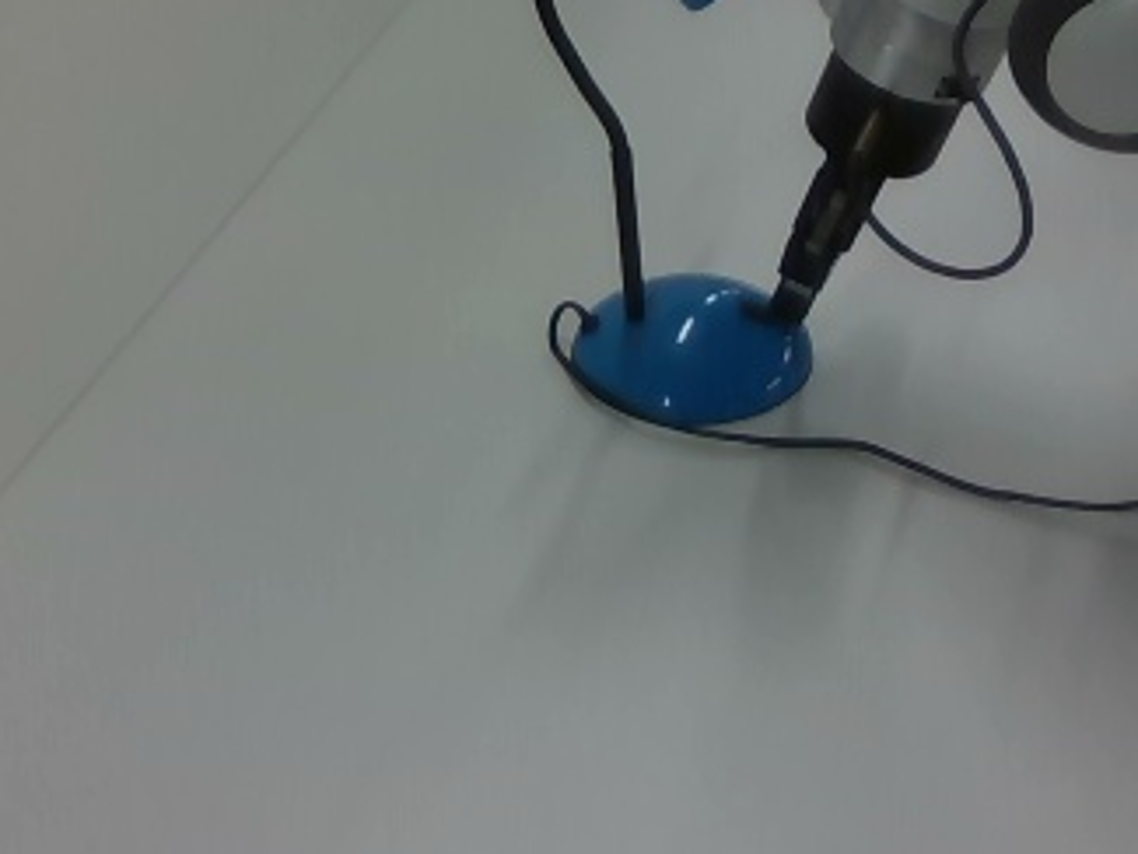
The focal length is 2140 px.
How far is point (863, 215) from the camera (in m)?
1.153
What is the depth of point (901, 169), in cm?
111.6
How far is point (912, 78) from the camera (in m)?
1.069
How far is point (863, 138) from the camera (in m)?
1.105
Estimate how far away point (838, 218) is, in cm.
113.5
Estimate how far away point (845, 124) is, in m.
1.107
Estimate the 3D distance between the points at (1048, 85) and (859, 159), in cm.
16.5
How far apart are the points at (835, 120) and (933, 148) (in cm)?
5.4
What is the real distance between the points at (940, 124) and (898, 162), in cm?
2.9
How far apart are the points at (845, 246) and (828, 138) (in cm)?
7.7
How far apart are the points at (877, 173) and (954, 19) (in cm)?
9.9
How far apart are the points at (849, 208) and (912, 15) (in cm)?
11.9
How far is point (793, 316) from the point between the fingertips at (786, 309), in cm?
1.7
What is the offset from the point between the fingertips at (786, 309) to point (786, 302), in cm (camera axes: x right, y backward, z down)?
-0.3, 1.8, -0.3
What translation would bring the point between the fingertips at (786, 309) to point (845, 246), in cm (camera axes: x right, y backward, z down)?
2.2, 6.1, -3.2
